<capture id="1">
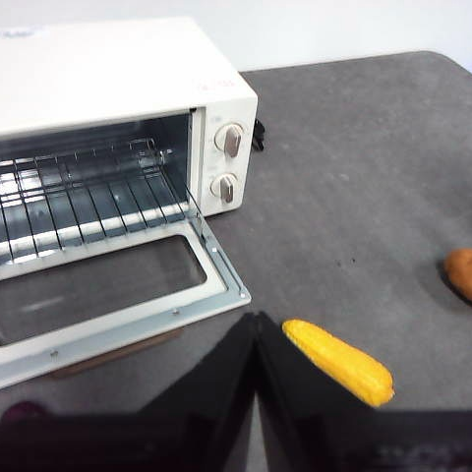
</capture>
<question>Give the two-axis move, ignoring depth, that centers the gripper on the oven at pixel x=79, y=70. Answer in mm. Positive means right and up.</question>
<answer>-184, 70</answer>
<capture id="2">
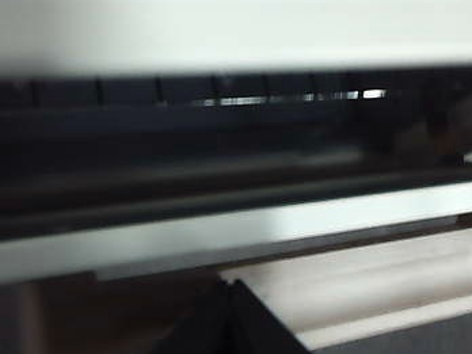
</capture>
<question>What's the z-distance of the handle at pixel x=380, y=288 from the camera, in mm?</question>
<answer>179</answer>
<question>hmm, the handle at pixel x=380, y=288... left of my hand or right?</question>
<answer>right</answer>
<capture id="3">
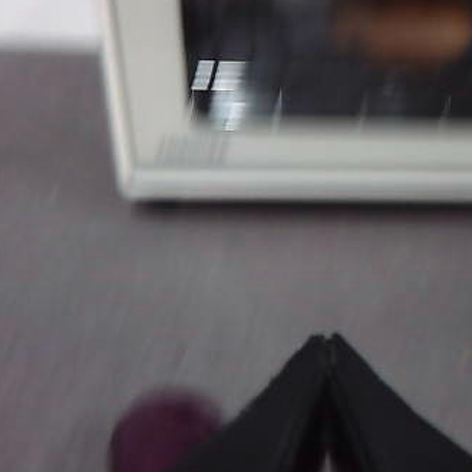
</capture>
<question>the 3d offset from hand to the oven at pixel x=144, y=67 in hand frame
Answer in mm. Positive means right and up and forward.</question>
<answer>-102, 25, 266</answer>
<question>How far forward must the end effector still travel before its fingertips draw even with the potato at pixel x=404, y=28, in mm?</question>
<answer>266</answer>
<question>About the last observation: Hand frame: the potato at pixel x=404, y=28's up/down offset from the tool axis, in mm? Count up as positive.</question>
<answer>47</answer>
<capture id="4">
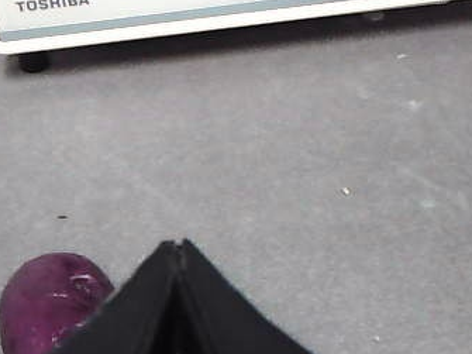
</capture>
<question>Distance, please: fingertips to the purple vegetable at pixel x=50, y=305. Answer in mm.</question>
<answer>100</answer>
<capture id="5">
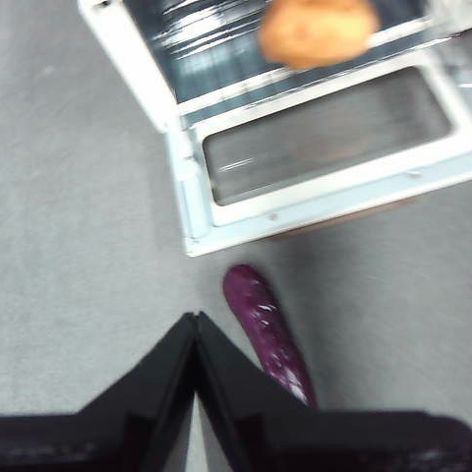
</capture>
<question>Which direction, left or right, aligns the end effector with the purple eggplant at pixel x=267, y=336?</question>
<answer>right</answer>
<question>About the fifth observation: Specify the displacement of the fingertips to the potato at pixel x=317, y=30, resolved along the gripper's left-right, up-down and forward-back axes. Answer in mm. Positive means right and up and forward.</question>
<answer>93, 99, 271</answer>
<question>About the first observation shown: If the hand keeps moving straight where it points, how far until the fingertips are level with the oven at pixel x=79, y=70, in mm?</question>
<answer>398</answer>
